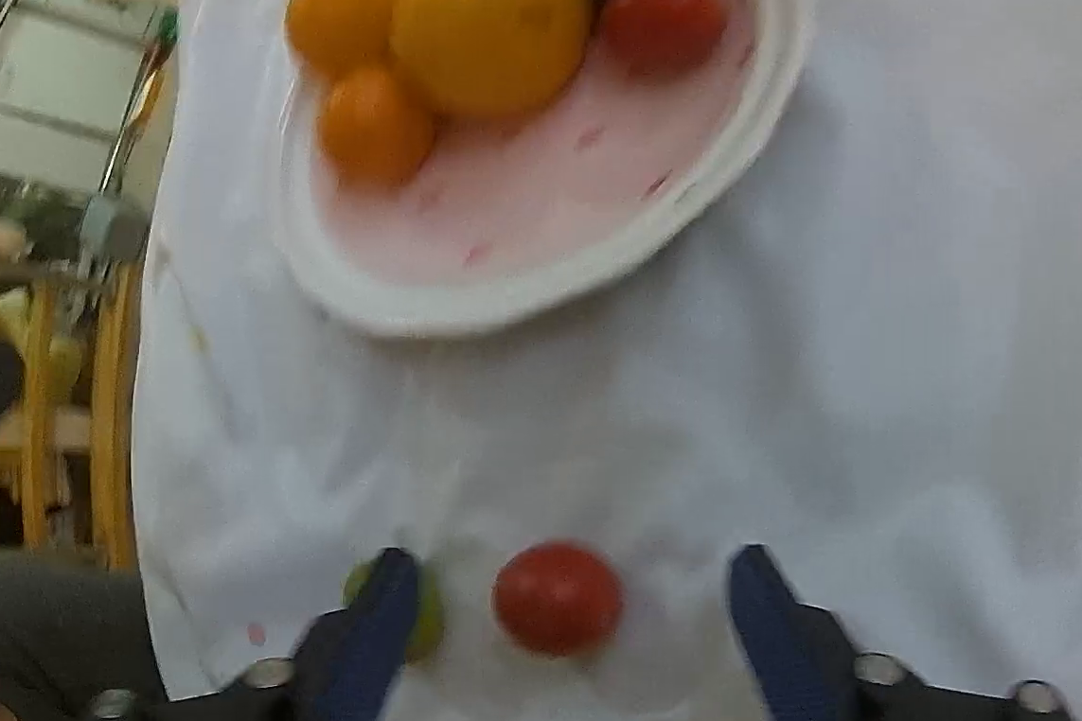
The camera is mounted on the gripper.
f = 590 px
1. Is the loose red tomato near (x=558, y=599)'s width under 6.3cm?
Yep
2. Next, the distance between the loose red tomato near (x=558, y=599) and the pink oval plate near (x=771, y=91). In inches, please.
5.2in
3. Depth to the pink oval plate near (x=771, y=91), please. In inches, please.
4.7in
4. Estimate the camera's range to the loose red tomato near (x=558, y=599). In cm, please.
13.6cm
